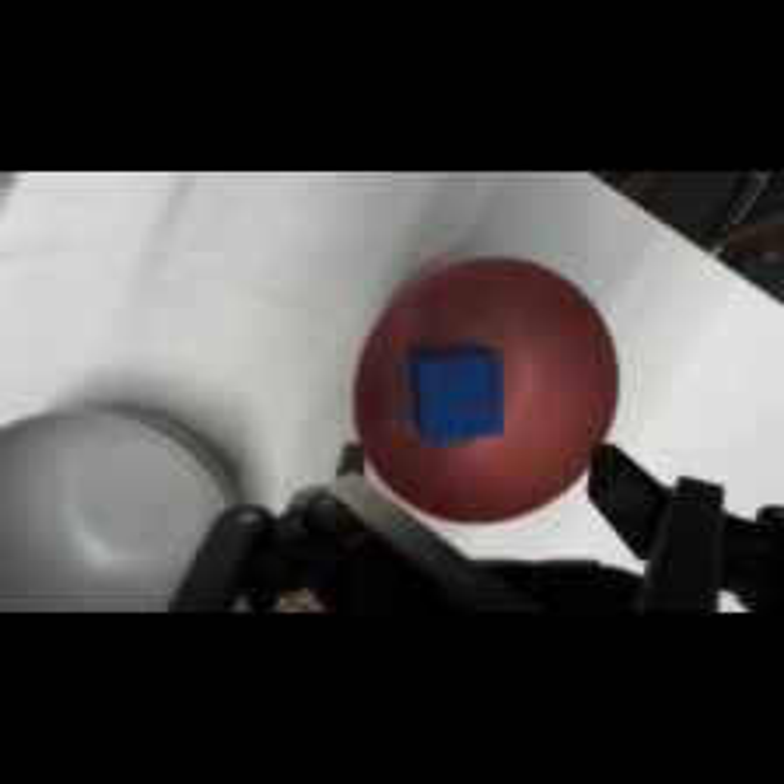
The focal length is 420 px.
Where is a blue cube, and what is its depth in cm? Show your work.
Location: (456, 397)
Edge pixels: (411, 395), (502, 395)
Size in pixels = 502 − 411 = 91 px
Actual size ≈ 6.1 cm
Distance = focal length × actual size ÷ size in pixels = 420 × 6.1 ÷ 91 = 28.2 cm
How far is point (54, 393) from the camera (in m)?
0.296
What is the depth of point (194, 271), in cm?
28.9
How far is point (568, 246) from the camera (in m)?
0.314
